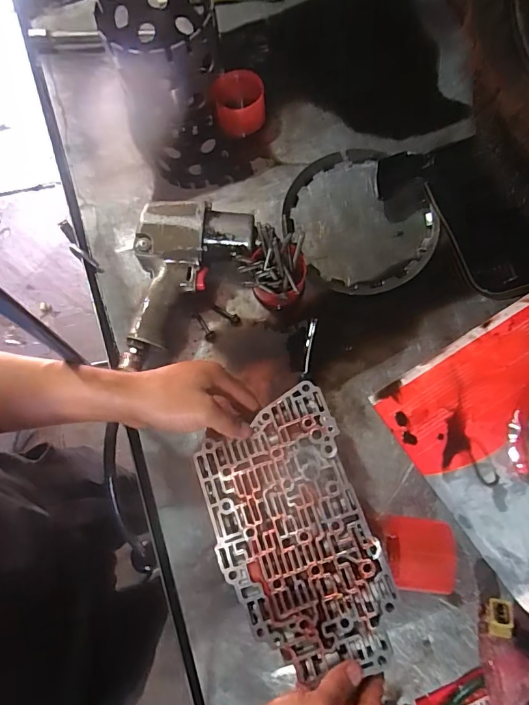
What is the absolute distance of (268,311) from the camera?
0.56 metres

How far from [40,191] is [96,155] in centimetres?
117.1

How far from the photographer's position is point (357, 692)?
1.210 feet

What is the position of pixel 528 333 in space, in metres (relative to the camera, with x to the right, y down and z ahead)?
(0.304, -0.021, 0.524)

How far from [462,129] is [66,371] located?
1.924ft

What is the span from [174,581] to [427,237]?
491 millimetres

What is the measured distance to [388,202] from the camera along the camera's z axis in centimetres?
57.9

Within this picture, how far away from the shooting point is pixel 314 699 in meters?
0.33

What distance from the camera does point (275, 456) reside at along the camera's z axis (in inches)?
17.02

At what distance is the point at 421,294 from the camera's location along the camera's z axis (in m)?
0.56

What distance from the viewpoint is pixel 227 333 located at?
55.4cm

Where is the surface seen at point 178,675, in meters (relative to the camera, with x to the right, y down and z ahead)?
(-0.203, 0.761, 1.072)

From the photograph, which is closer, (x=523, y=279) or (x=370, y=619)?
(x=370, y=619)

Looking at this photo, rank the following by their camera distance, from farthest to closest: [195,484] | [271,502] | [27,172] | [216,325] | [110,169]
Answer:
[27,172] > [110,169] > [216,325] > [195,484] > [271,502]

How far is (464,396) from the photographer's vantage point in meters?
0.50

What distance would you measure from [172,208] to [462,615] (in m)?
0.52

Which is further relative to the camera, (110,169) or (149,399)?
(110,169)

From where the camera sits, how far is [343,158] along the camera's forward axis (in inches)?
23.54

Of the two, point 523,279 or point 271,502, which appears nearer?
point 271,502

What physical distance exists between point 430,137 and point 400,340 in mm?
288

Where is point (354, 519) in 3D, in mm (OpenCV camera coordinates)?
(82, 151, 411)

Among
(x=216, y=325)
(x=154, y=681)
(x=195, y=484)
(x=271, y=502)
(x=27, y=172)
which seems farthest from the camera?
(x=27, y=172)

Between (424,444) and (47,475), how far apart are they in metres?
0.43
